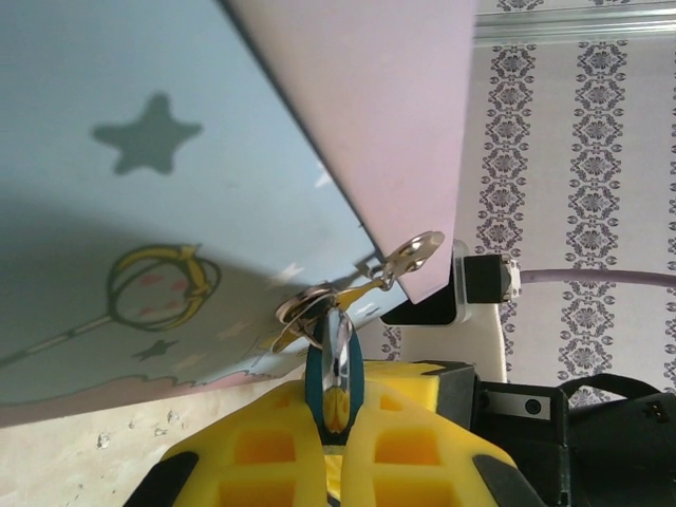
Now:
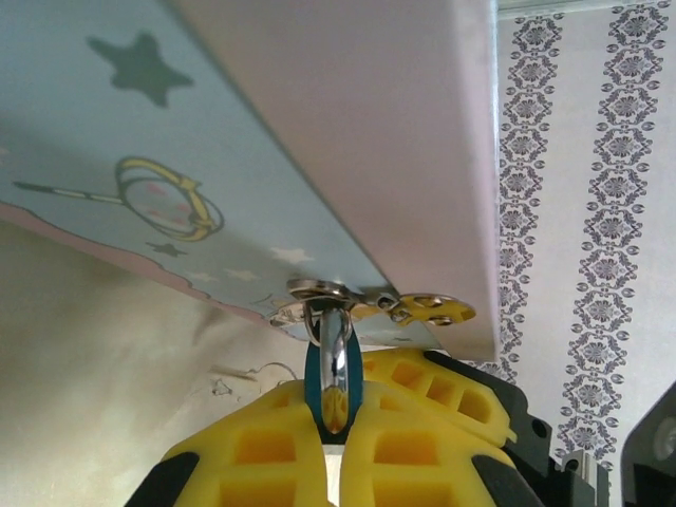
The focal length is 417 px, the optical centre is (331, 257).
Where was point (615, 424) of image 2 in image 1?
hidden
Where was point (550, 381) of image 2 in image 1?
hidden
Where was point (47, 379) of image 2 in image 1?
out of view
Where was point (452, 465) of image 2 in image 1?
on the gripper
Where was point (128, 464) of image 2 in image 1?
out of view
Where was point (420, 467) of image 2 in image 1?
on the gripper
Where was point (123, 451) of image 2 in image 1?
out of view
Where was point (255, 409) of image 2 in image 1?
on the gripper
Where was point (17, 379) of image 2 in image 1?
out of view
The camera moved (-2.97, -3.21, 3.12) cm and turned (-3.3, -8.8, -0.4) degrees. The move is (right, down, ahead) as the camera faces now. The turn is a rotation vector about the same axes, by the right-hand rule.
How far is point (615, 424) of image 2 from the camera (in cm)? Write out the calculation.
In image 1: hidden, so can't triangulate
Depth by eye ≈ 56.1 cm
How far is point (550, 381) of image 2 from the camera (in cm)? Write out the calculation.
In image 1: hidden, so can't triangulate
Depth by eye ≈ 59.8 cm
